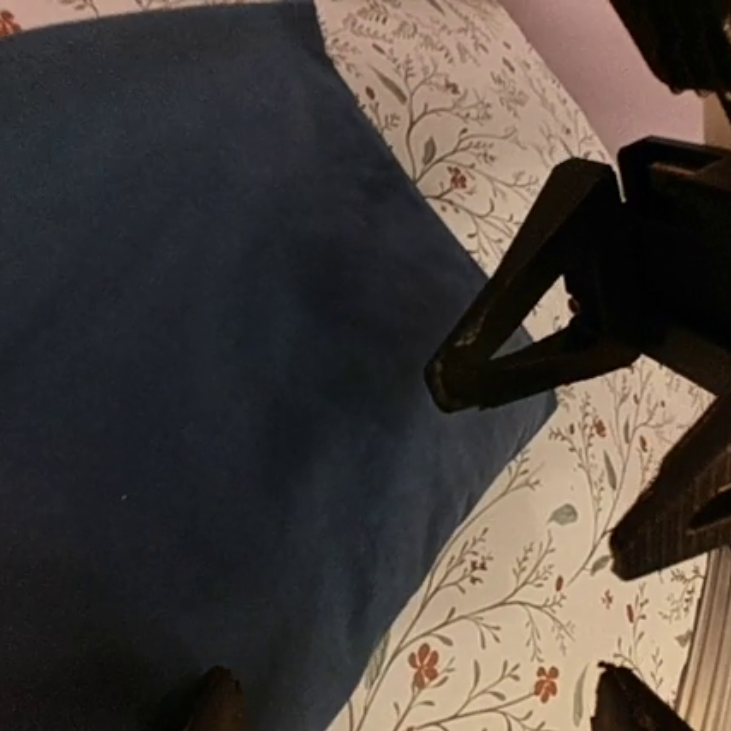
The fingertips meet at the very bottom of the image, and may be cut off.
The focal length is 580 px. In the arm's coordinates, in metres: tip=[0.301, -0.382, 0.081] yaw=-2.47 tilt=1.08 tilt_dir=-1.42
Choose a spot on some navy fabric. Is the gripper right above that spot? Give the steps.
Navy fabric: at (170, 290)
Spot straight below the gripper: (255, 677)
Offset right in the image ≈ -0.038 m
Offset up in the image ≈ 0.100 m
Image right, in the arm's axes = (cos(yaw), sin(yaw)) = (cos(-2.47), sin(-2.47)) = (-0.783, -0.622)
Image up, in the arm's axes = (-sin(yaw), cos(yaw)) = (0.622, -0.783)
Move = offset right × image right + offset up × image up = -0.038 × (-0.783, -0.622) + 0.100 × (0.622, -0.783) = (0.092, -0.055) m
New position = tip + move = (0.301, -0.382) + (0.092, -0.055) = (0.393, -0.437) m
Distance to move = √(0.092² + (-0.055)²) = 0.107 m
Lined up (within 0.02 m)? 0.107 ≥ 0.02, so no
